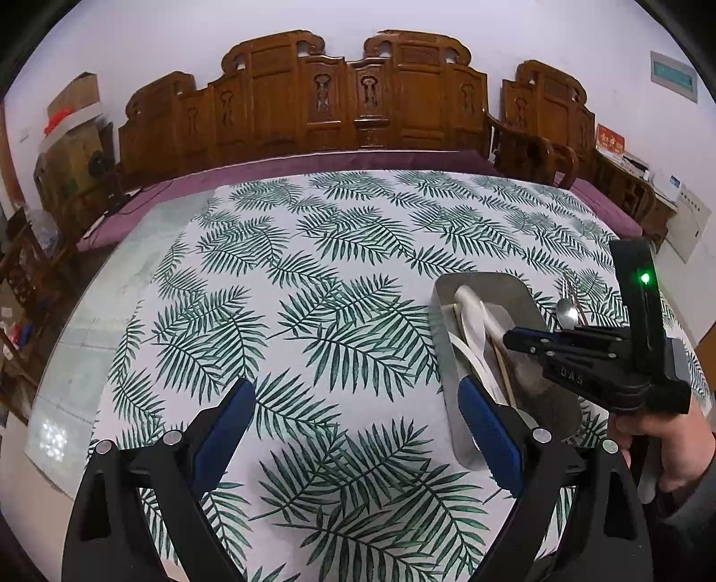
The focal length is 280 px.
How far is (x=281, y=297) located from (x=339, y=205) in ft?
0.86

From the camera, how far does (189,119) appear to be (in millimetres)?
999

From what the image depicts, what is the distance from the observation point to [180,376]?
0.28m

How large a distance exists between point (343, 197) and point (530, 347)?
1.559ft

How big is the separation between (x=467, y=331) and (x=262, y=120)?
4.386ft

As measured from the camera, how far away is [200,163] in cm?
114.5

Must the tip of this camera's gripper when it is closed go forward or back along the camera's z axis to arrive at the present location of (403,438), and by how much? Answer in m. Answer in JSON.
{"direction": "forward", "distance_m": 0.103}

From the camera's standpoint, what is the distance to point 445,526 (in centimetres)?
17.2

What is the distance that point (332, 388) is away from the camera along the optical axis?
27.2cm

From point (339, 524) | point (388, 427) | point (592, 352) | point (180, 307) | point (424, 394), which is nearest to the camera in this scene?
point (592, 352)

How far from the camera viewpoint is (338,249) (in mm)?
426

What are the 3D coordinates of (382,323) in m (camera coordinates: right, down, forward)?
(0.029, 0.022, 0.327)

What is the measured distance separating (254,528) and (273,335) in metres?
0.22

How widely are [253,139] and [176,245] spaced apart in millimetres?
950

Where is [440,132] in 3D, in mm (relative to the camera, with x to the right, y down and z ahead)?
(398, -833, 1101)

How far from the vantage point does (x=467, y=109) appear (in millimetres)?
1023

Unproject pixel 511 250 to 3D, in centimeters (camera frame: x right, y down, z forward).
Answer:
(26.9, -9.4, 42.3)

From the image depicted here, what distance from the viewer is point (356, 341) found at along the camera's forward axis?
311 mm

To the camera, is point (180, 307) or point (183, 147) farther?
point (183, 147)

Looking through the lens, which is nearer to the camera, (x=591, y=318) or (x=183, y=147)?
(x=591, y=318)

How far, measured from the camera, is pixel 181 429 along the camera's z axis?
0.762ft

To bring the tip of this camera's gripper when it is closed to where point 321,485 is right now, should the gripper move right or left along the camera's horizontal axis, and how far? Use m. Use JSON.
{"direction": "left", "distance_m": 0.031}

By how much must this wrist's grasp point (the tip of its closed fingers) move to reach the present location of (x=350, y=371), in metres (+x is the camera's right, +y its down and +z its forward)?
(-0.007, 0.036, 0.155)

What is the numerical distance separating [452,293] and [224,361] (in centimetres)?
28.4

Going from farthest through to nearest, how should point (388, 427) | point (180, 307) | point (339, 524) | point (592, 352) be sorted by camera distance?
1. point (180, 307)
2. point (388, 427)
3. point (339, 524)
4. point (592, 352)

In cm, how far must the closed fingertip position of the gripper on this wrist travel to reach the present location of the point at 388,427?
14.1

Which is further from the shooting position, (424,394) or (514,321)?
(514,321)
